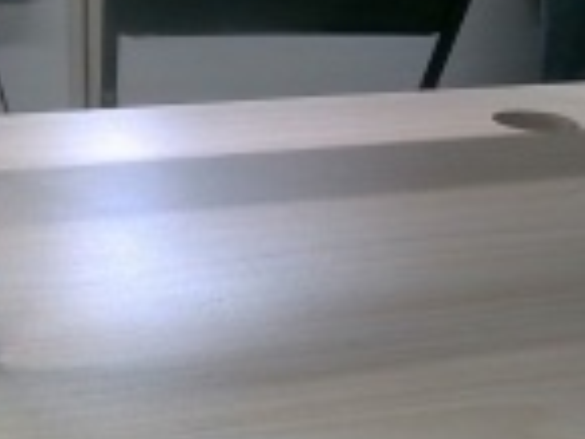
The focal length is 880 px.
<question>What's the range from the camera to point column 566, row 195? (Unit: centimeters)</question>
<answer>Approx. 43.4 cm</answer>
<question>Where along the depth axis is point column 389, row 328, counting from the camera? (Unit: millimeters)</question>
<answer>Approx. 297 mm</answer>
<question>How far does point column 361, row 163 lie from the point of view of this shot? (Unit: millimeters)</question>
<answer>Approx. 463 mm</answer>
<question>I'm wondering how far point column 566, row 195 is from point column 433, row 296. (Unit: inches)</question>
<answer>Approx. 5.5 in</answer>
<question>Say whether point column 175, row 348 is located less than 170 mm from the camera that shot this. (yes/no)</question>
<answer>No</answer>
